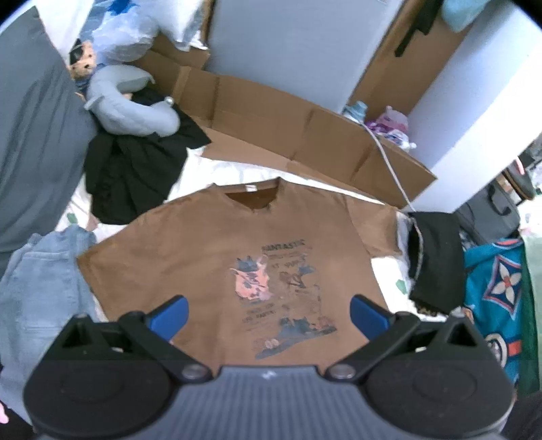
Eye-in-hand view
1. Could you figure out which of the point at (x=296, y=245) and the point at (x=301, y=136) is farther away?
the point at (x=301, y=136)
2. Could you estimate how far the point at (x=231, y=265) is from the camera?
about 555 millimetres
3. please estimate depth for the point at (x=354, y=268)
about 639 millimetres
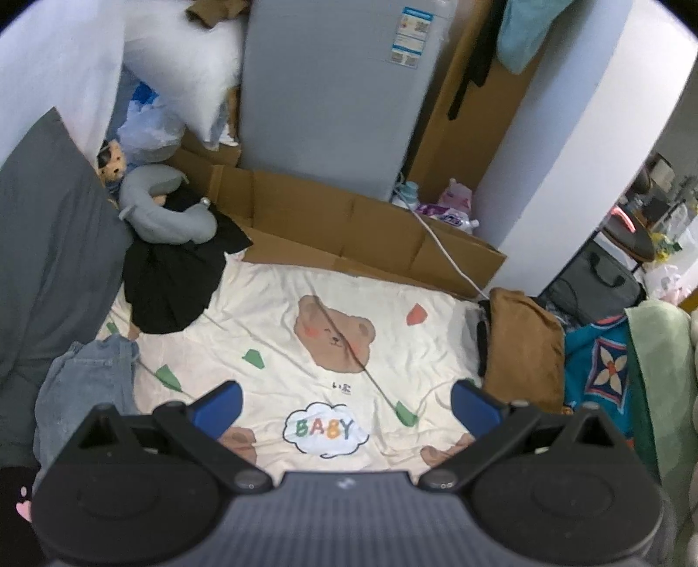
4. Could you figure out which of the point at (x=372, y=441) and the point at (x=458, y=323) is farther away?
the point at (x=458, y=323)
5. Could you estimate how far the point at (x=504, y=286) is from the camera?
about 913 millimetres
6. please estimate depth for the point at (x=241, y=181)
about 833 millimetres
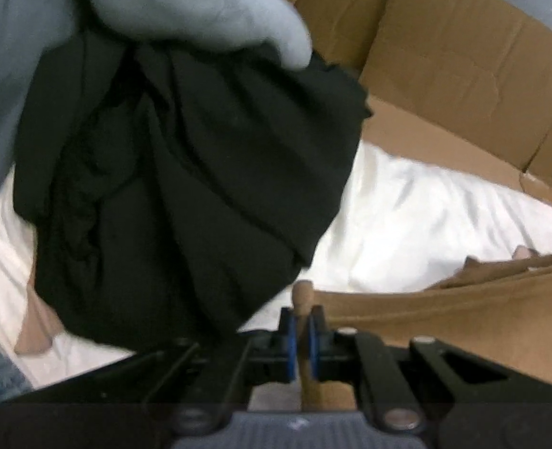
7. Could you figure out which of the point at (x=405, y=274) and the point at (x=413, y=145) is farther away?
the point at (x=413, y=145)
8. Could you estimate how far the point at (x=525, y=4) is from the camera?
about 351 millimetres
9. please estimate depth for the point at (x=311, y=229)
about 227 millimetres
